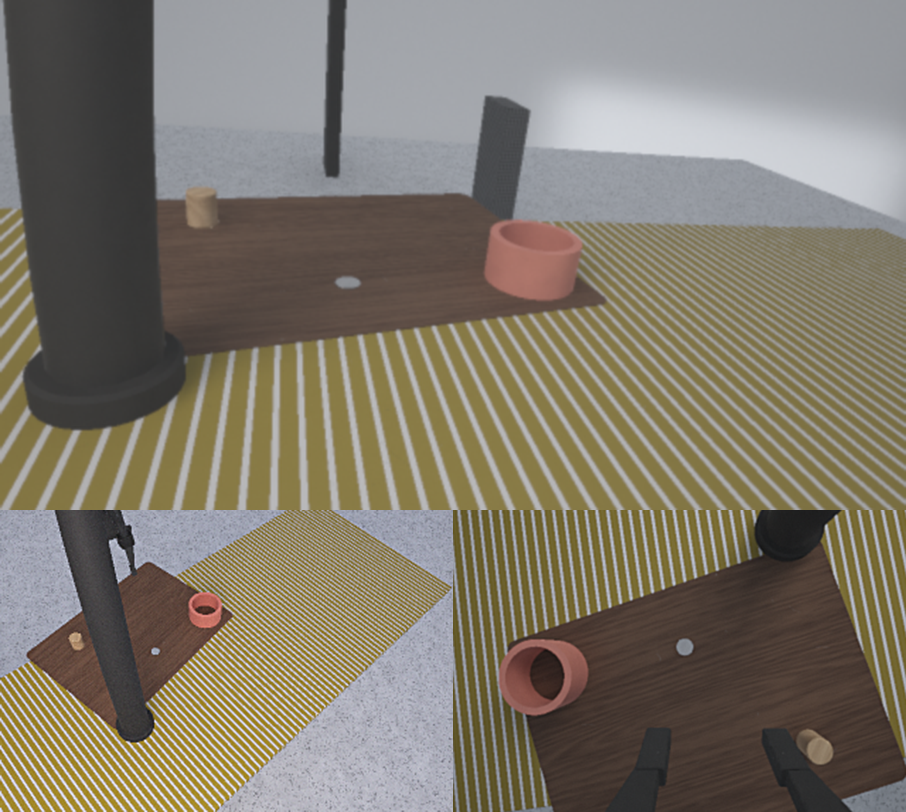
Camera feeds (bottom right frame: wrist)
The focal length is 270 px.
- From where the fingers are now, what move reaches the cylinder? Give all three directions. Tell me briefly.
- To get to the cylinder: 13.7 centimeters right, 13.4 centimeters down and 18.0 centimeters forward.
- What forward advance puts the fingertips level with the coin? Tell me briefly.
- 25.3 centimeters.
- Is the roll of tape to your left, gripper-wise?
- Yes
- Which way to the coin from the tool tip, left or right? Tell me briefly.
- Going by the photo, left.
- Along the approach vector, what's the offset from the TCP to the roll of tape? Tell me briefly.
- About 23.0 centimeters, forward only.
